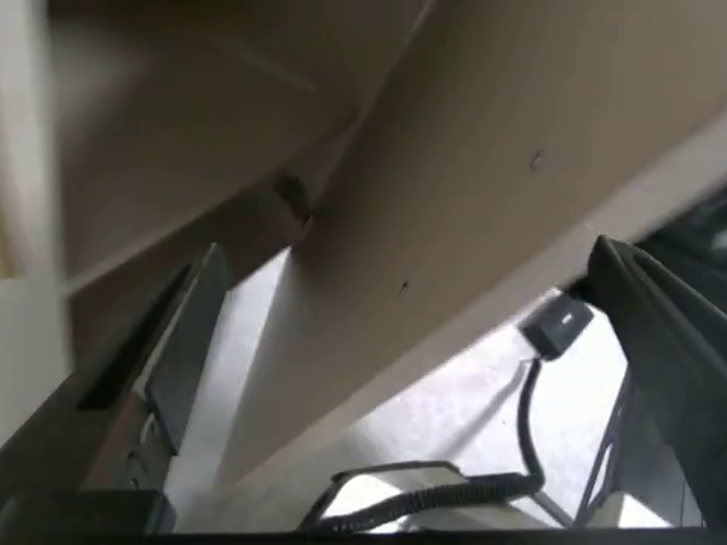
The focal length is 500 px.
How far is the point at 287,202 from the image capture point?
0.701 metres

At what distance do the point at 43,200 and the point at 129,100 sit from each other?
9.97 inches

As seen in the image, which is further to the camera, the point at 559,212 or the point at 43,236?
the point at 43,236

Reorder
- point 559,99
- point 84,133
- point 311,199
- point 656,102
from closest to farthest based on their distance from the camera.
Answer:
1. point 656,102
2. point 559,99
3. point 84,133
4. point 311,199

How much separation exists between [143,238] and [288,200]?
0.335 meters

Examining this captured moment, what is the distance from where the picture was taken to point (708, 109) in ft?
0.390

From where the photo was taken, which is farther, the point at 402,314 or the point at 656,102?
the point at 402,314

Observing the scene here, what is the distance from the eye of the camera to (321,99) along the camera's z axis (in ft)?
1.823

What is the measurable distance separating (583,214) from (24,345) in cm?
31.3

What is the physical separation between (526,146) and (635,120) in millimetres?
58

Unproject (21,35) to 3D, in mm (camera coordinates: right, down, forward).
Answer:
(-102, -71, 150)

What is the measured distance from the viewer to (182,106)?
17.95 inches

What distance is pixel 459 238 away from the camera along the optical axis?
0.220m

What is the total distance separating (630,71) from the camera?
15.6 cm

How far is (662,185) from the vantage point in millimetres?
131

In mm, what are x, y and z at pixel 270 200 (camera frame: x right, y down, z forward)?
(-134, -104, 720)

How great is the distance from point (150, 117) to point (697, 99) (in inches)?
16.60

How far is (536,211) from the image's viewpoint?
0.560 feet

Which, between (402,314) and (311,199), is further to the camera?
(311,199)

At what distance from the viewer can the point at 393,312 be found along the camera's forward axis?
10.00 inches

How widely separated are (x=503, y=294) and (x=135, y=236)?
0.300 metres

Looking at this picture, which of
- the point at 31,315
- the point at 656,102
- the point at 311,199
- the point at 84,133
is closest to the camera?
the point at 656,102

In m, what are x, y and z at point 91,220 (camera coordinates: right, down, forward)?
(-0.198, -0.038, 0.365)
